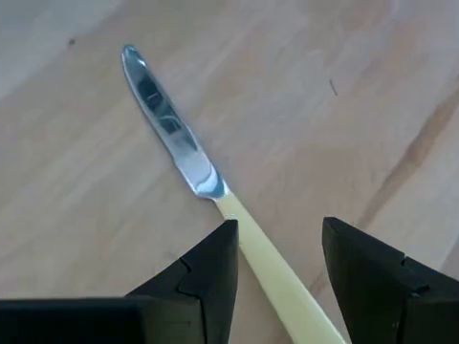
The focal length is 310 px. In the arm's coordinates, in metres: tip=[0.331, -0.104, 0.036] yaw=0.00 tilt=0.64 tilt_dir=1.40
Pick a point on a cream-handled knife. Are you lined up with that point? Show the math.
Cream-handled knife: at (309, 326)
Where the gripper would land if it went straight down: (257, 240)
Gap right in the image ≈ 0.024 m
Gap up in the image ≈ -0.040 m
Image right, in the arm's axes = (cos(yaw), sin(yaw)) = (cos(0.00), sin(0.00)) = (1.000, 0.000)
Image up, in the arm's axes = (-sin(yaw), cos(yaw)) = (0.000, 1.000)
Move = gap right * image right + gap up * image up = 0.024 * (1.000, 0.000) + (-0.040) * (0.000, 1.000) = (0.024, -0.040) m
Target = tip + move = (0.331, -0.104) + (0.024, -0.040) = (0.355, -0.144) m
Length of the move = sqrt(0.024^2 + (-0.040)^2) = 0.047 m
Lined up (within 0.02 m)? 0.047 >= 0.02, so no
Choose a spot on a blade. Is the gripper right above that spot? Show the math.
Blade: at (199, 171)
Where the gripper would land if it went straight down: (257, 240)
Gap right in the image ≈ -0.031 m
Gap up in the image ≈ 0.036 m
Image right, in the arm's axes = (cos(yaw), sin(yaw)) = (cos(0.00), sin(0.00)) = (1.000, 0.000)
Image up, in the arm's axes = (-sin(yaw), cos(yaw)) = (0.000, 1.000)
Move = gap right * image right + gap up * image up = -0.031 * (1.000, 0.000) + 0.036 * (0.000, 1.000) = (-0.031, 0.036) m
Target = tip + move = (0.331, -0.104) + (-0.031, 0.036) = (0.300, -0.068) m
Length of the move = sqrt((-0.031)^2 + 0.036^2) = 0.048 m
Lined up (within 0.02 m)? 0.048 >= 0.02, so no
